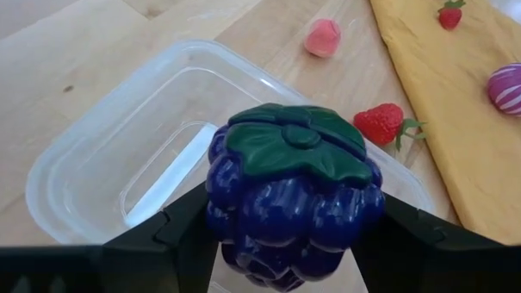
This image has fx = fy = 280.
If you want to line up with the purple striped ball at (510, 78), is it a left or a right move?
1) right
2) left
Answer: 1)
What planar nudge makes the fingers point straight at the small strawberry at (450, 12)?
1) 215 millimeters to the left / 85 millimeters up
2) 215 millimeters to the left / 85 millimeters down
3) 215 millimeters to the right / 85 millimeters down
4) 215 millimeters to the right / 85 millimeters up
Answer: 4)
How much more must the gripper move forward for its fingers to be level with the small strawberry at (450, 12)?
1) 257 millimeters
2) 555 millimeters
3) 378 millimeters
4) 175 millimeters
Answer: 1)
Quick one: in the hand's frame, is the purple striped ball at (510, 78) up or down from the tool line, and how far?
Answer: 19 millimeters up.
